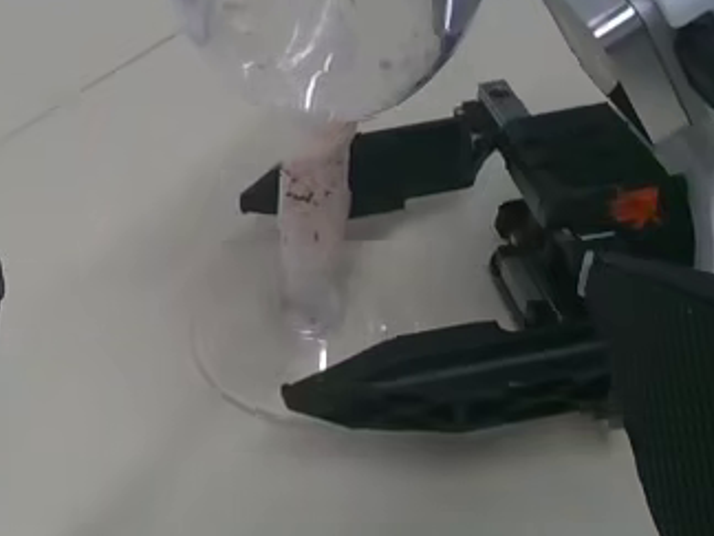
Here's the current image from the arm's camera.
Report the depth value at the spot at x=234, y=475.
A: 10.8 centimeters
B: 22.2 centimeters
C: 45.5 centimeters
B
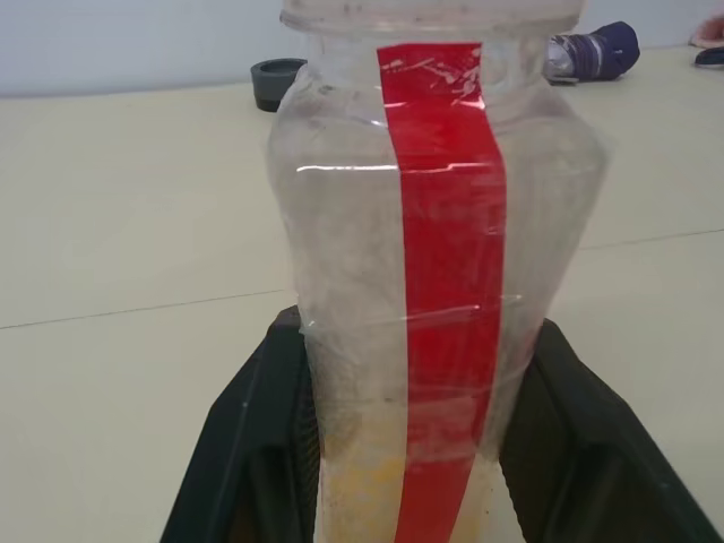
Report the depth value at the spot at x=413, y=500.
A: 7.4 centimeters
B: 10.9 centimeters
A
